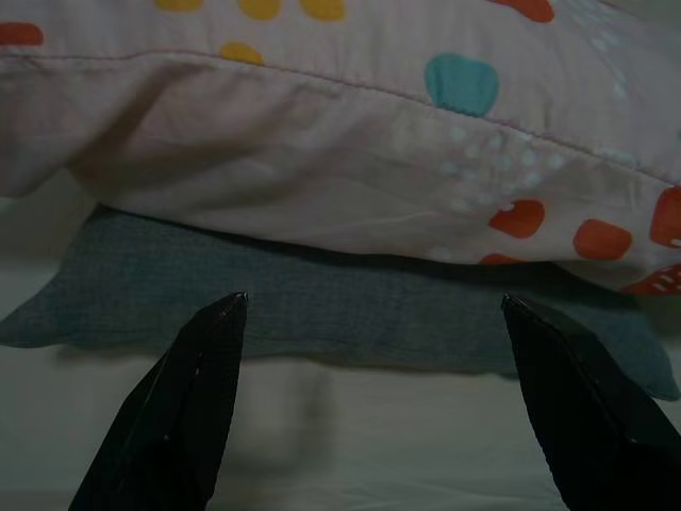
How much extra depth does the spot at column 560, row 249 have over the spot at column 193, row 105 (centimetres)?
4.8 centimeters
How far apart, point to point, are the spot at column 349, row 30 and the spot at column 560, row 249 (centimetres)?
13.8 centimeters
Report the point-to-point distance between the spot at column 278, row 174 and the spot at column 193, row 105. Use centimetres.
4.1 centimeters
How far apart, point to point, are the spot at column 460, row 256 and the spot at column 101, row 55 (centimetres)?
17.2 centimeters
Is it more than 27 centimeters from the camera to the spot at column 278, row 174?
No
